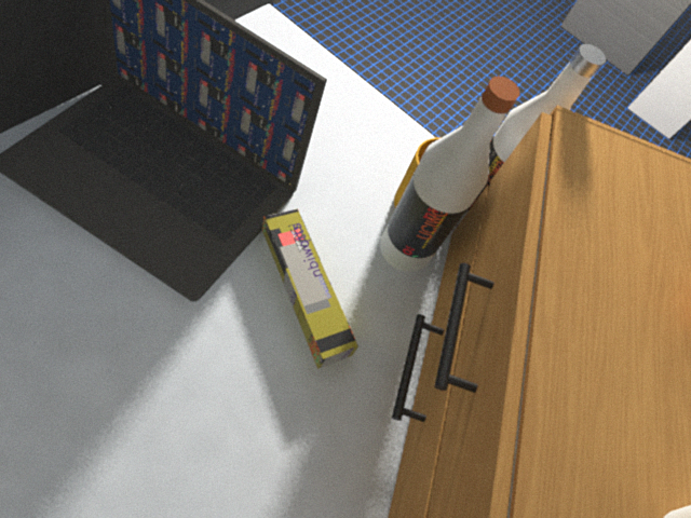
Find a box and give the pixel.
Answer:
[309, 288]

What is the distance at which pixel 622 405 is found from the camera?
0.37m

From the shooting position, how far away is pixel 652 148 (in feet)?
1.70

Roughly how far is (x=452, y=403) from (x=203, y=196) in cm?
41.3

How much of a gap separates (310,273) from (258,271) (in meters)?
0.07

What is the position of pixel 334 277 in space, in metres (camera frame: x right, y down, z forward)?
(-0.014, 0.025, 0.673)

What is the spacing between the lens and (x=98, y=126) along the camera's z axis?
696 mm

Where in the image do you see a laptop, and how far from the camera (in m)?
[176,141], 0.708 m

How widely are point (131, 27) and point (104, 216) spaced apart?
242 millimetres

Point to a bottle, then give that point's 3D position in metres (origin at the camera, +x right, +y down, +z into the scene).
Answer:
[446,182], at (0.107, -0.080, 0.533)

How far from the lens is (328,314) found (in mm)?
606

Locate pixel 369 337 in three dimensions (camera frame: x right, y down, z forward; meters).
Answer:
(0.031, 0.099, 0.643)

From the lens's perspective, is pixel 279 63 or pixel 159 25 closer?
pixel 279 63

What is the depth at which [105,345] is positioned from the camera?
57.7 cm

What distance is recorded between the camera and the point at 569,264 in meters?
0.42

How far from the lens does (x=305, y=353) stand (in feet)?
2.02

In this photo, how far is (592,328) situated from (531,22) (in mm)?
2242

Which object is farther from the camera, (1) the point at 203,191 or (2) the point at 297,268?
(1) the point at 203,191

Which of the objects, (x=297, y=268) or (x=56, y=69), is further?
(x=56, y=69)

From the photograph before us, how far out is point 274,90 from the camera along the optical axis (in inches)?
23.74
